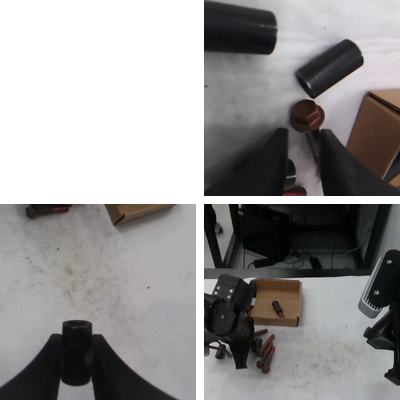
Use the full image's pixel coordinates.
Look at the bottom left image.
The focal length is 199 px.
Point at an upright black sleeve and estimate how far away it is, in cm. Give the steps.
Pixel: (77, 353)
Opposite edges: (77, 320), (77, 386)
Span in pixels = 386 - 320 = 66 px
True span ≈ 3.6 cm
Depth = focal length · true span / span in pixels = 199 · 3.6 / 66 = 10.9 cm
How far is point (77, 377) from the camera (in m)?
0.107
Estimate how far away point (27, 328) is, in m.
0.318
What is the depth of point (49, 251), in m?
0.344
